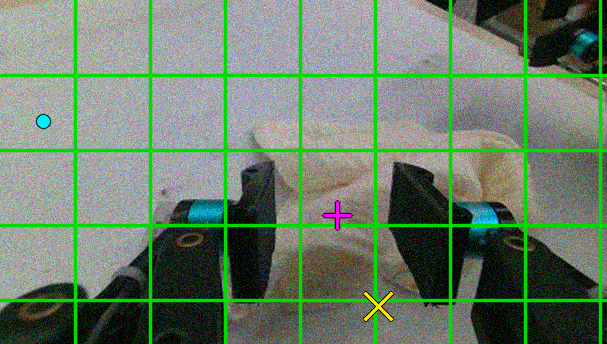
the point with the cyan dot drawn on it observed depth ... 20.3 cm
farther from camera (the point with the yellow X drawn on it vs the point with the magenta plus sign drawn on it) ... the point with the yellow X drawn on it
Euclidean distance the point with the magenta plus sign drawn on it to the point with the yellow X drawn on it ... 9.1 cm
